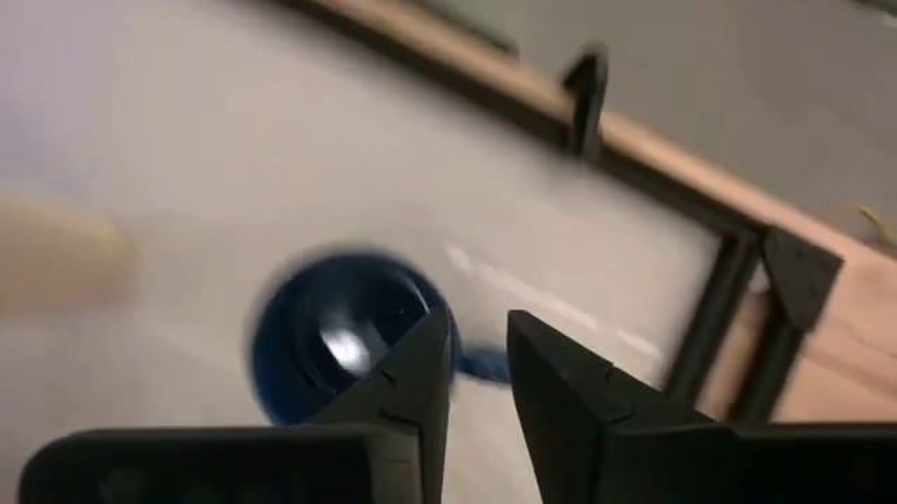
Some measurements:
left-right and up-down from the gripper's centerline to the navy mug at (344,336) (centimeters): left 6.9, then down 8.1
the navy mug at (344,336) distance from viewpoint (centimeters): 26.1
